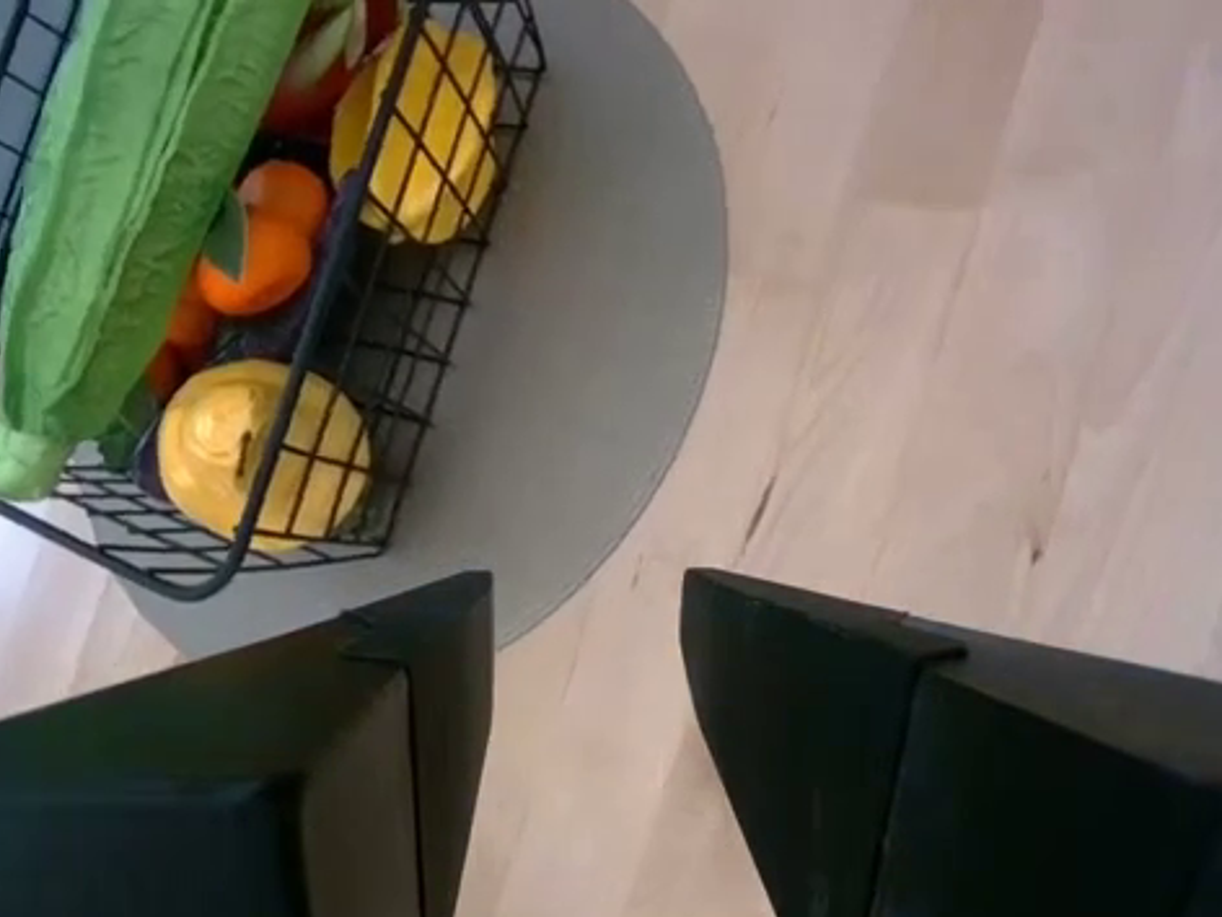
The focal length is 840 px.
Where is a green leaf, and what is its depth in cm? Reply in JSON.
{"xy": [223, 242], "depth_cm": 31.2}
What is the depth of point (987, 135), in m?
0.32
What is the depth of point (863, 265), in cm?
32.7
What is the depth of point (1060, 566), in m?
0.28
